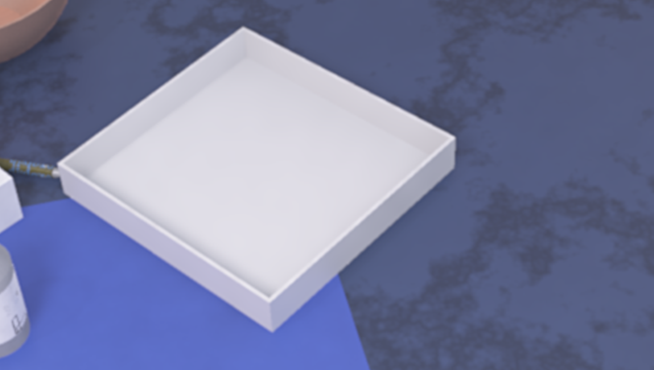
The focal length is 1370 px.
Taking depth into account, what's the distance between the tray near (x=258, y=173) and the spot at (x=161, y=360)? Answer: 200mm.
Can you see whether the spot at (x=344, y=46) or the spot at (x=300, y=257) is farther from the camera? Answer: The spot at (x=344, y=46).
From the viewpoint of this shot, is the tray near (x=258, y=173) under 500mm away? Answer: No.
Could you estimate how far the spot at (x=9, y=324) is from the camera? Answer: 991mm.
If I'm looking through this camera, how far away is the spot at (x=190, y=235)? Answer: 1084mm.
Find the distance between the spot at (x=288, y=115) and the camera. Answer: 1180mm.
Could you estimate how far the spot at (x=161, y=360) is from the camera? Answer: 1001mm.
